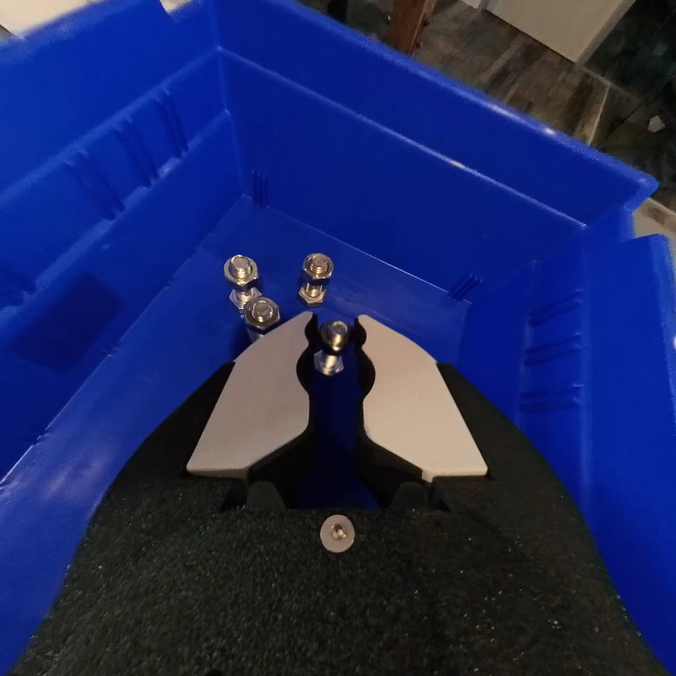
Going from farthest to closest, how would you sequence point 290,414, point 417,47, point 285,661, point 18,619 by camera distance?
point 417,47
point 18,619
point 290,414
point 285,661

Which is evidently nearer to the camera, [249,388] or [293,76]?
[249,388]

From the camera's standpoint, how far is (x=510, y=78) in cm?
205.9

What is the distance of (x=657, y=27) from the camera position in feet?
6.85

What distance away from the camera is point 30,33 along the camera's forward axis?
81 millimetres

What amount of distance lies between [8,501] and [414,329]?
0.697ft

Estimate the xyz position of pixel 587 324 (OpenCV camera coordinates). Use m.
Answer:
(0.099, -0.006, 0.113)

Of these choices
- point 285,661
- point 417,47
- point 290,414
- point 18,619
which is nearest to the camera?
point 285,661

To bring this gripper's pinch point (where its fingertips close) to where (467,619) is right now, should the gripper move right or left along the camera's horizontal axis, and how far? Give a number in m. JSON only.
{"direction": "right", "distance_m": 0.019}

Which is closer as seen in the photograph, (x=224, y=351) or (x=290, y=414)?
(x=290, y=414)

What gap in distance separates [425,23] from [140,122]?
2.57m

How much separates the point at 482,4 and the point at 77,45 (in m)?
3.78

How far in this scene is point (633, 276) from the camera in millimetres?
105

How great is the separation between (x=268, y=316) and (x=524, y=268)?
0.15m

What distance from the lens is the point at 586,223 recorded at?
135 mm

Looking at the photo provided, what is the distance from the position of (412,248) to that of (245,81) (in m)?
0.12

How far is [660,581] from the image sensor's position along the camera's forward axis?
0.216 ft

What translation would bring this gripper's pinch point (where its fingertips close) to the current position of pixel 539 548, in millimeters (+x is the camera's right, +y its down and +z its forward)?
(36, 47, -93)

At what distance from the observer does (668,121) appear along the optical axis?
1.79 m

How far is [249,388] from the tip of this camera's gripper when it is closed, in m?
0.07

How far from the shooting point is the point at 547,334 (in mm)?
128

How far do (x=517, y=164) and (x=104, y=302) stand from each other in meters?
0.20

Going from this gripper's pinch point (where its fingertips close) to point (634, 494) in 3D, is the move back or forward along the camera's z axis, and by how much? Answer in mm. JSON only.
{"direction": "back", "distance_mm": 67}

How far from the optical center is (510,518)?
0.05 metres

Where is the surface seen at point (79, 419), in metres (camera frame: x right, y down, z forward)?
(-0.121, 0.038, 0.133)

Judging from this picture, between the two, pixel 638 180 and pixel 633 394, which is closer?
pixel 633 394

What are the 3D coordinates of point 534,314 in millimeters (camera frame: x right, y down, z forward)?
(99, -12, 142)
